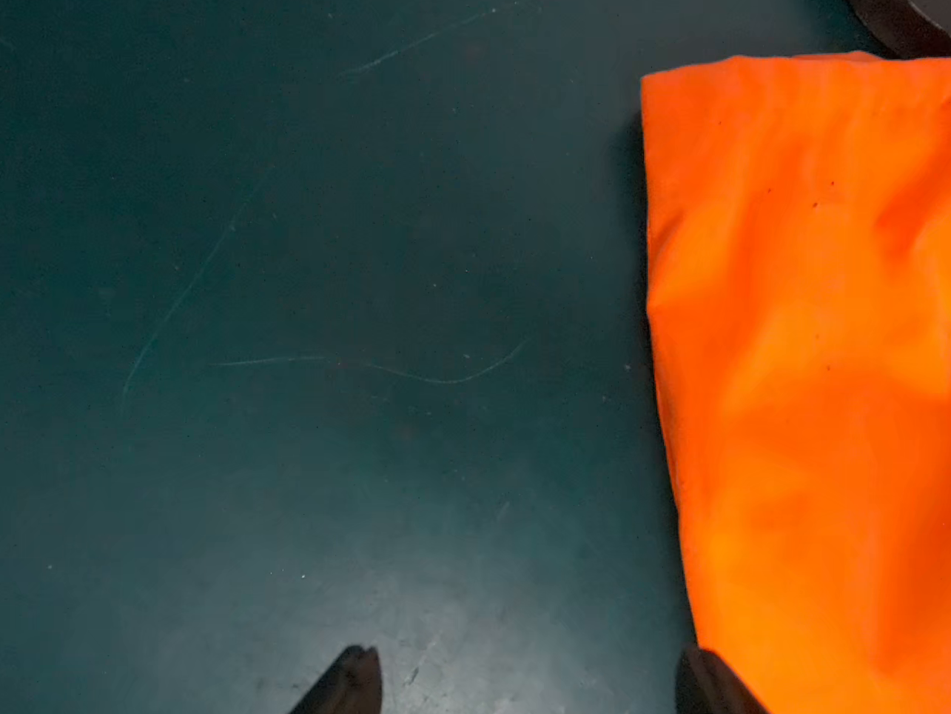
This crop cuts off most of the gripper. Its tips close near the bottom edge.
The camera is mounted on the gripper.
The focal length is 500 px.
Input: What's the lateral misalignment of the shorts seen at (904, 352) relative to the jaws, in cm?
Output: right: 13.6
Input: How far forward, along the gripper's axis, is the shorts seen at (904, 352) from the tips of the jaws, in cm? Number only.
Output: 10.7
